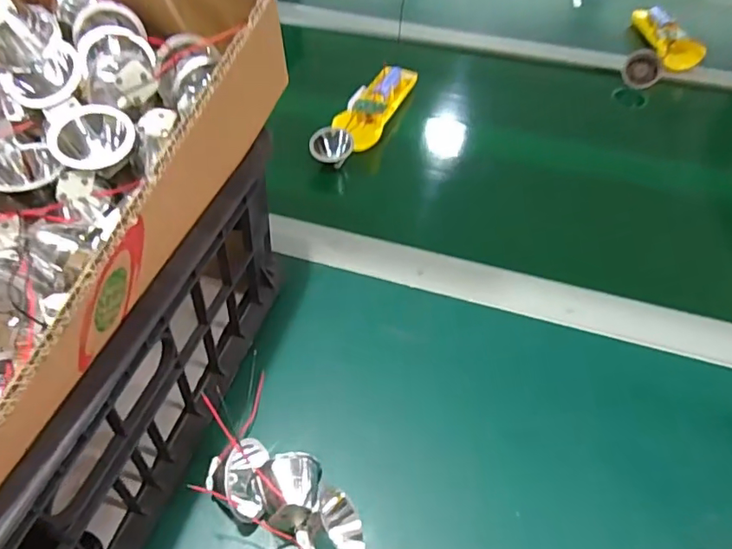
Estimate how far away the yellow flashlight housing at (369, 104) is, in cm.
60.3
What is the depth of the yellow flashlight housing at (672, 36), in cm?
72.4
